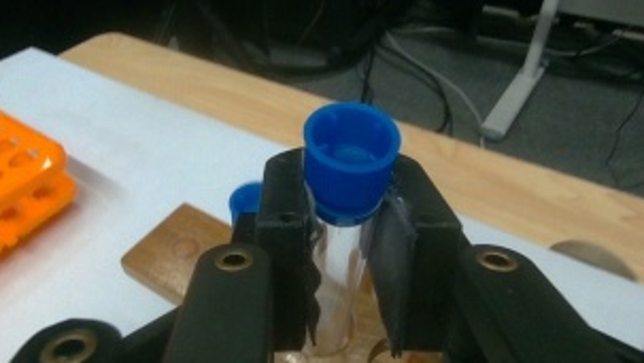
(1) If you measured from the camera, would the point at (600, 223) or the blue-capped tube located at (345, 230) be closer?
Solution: the blue-capped tube located at (345, 230)
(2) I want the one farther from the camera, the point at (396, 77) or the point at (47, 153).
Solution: the point at (396, 77)
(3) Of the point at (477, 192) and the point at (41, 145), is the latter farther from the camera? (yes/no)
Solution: no
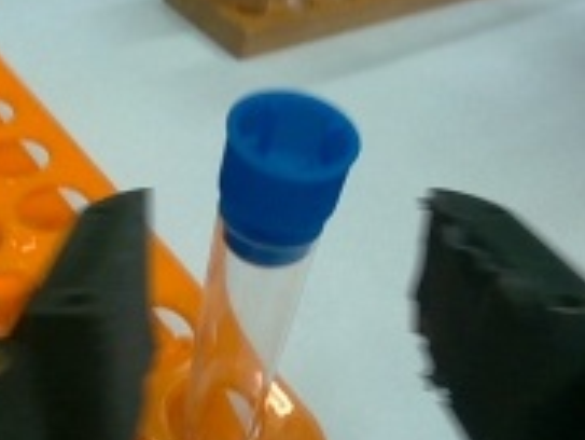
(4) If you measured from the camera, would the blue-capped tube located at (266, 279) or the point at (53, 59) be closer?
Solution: the blue-capped tube located at (266, 279)
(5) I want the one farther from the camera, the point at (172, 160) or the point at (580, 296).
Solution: the point at (172, 160)
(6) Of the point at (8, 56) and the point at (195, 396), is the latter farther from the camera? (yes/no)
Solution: no
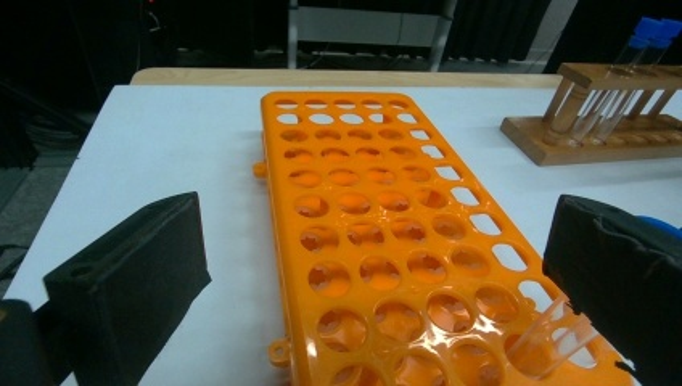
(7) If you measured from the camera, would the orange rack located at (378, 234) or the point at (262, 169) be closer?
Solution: the orange rack located at (378, 234)
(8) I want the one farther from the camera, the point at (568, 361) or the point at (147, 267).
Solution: the point at (568, 361)
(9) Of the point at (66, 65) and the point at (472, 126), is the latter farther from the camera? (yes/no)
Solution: no
